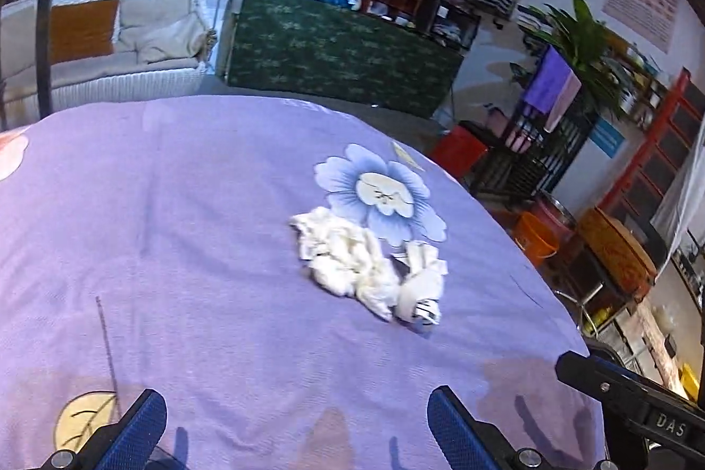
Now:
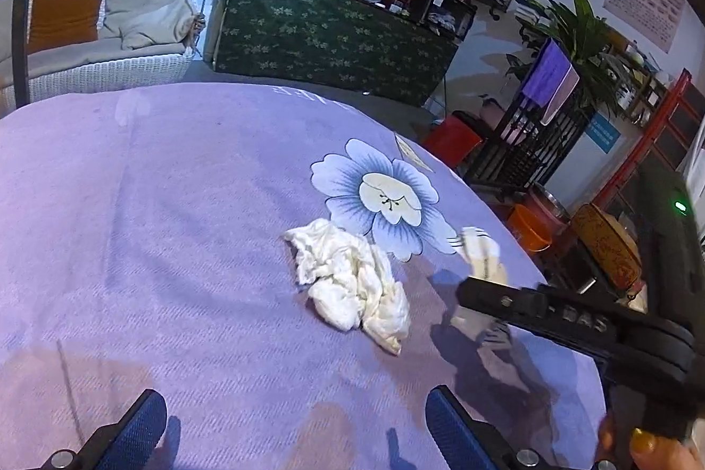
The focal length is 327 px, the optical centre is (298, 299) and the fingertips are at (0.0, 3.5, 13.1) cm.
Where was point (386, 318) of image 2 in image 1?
[375, 287]
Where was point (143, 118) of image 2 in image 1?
[167, 125]
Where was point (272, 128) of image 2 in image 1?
[281, 135]
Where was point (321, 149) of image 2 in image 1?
[324, 152]
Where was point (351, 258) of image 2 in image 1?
[345, 238]
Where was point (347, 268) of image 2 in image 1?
[342, 246]
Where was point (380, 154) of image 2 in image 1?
[376, 157]
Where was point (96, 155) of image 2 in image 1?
[126, 155]
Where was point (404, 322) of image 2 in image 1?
[392, 290]
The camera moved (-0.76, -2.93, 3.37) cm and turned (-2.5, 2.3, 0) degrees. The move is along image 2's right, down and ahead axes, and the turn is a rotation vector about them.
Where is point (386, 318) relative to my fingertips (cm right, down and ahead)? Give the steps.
In image 1: (375, 287)
Lens distortion: small
Without the rotation = (375, 287) rotated by (2.5, -2.3, 0) degrees = (361, 273)
Disparity in y = 273 - 318 = -45 px
Pixels from centre = 273 - 299 = -26 px
Depth = (focal length × move down - pixels from centre × move ahead) / disparity = (327 × (-2.93) - (-26) × 3.37) / (-45) = (-958.11 - (-87.62)) / (-45) = -870.49 / (-45) = 19.3 cm
Right of the camera = (x - centre x) × depth / focal length = (386 - 298) × 19.3 / 327 = 5.2 cm
Down from the camera = (y - centre y) × depth / focal length = (318 - 299) × 19.3 / 327 = 1.1 cm
Offset = (right, down, depth) - fingertips = (5.2, 1.1, 19.3) - (0.0, 3.5, 13.1) = (5.2, -2.4, 6.2) cm
Would the fingertips close on that exact spot? no
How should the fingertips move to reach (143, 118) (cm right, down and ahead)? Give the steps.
In image 1: (167, 125)
Lens distortion: too large to triangulate
Depth by eye ≈ 23.4 cm
Right of the camera ≈ -13.8 cm
Down from the camera ≈ -16.0 cm
Offset = (right, down, depth) - fingertips = (-13.8, -16.0, 23.4) - (0.0, 3.5, 13.1) = (-13.8, -19.5, 10.3) cm
Would the fingertips close on that exact spot? no
